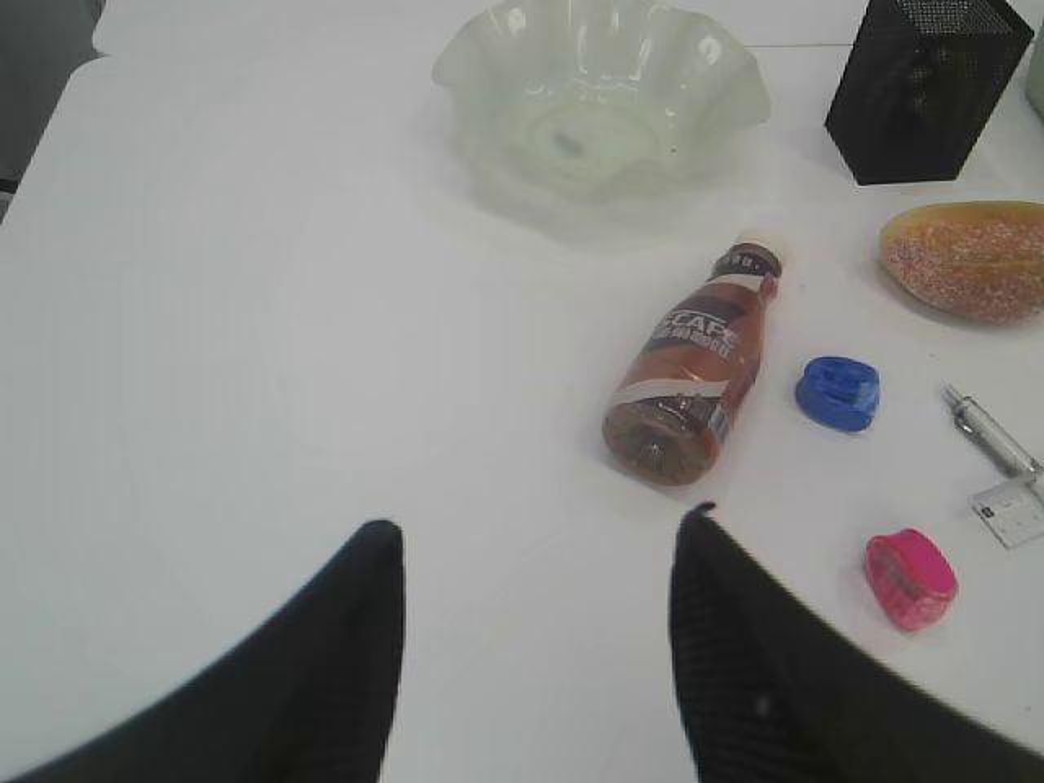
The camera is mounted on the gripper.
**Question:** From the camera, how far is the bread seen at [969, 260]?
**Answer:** 44.4 cm

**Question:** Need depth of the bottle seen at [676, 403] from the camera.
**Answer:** 36.5 cm

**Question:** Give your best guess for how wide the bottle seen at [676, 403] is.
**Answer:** 5.5 cm

